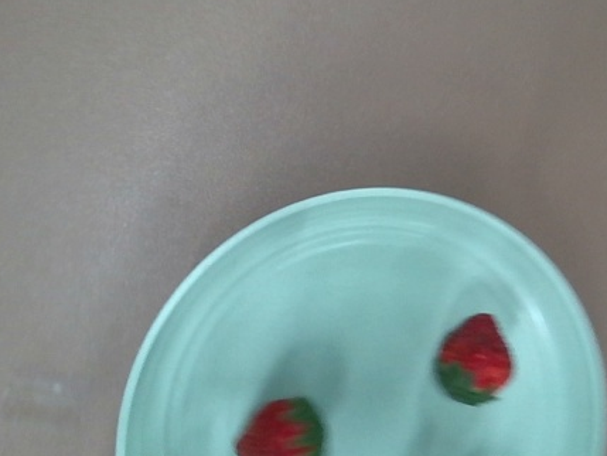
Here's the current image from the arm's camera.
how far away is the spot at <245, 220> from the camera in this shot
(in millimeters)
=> 231 mm
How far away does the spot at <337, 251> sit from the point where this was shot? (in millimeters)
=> 228 mm
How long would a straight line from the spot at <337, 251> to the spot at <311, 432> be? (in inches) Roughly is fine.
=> 3 in
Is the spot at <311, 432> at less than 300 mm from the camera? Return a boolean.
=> true
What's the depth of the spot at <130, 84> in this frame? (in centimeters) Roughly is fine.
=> 23 cm
